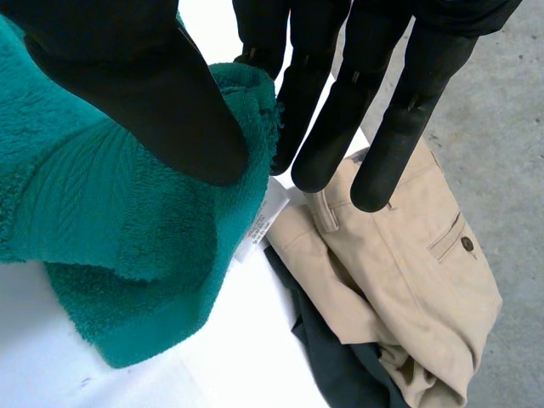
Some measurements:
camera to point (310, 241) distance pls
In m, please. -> 0.299 m
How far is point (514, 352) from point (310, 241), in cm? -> 61.6 cm
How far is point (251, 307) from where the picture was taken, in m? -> 0.282 m
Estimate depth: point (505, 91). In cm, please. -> 51.8 cm
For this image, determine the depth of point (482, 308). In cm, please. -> 29.2 cm
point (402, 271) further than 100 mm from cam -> yes
